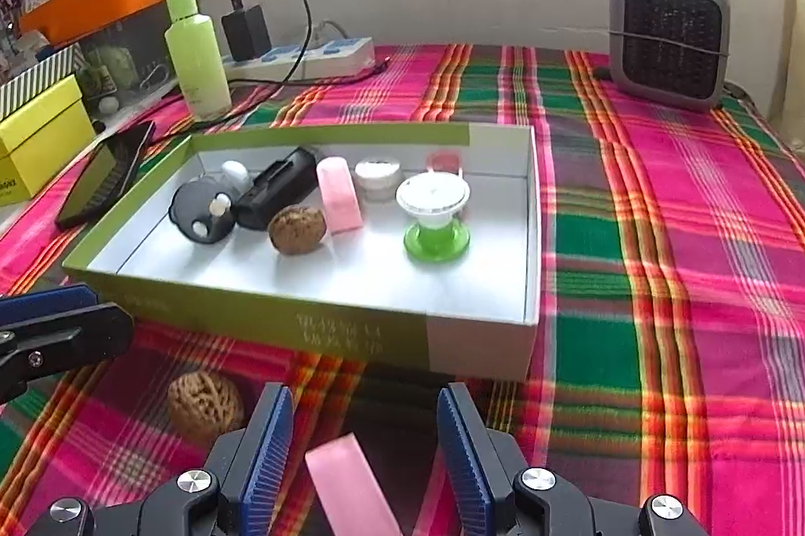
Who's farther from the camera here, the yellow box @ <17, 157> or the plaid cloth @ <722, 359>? The yellow box is the farther one.
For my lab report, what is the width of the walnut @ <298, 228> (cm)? Something like 2.9 cm.
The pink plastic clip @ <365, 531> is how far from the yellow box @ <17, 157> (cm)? 51.6 cm or so.
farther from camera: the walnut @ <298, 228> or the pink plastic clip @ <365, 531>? Looks like the walnut.
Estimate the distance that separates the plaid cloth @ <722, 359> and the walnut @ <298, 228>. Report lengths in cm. Around 21.2 cm, point to point.
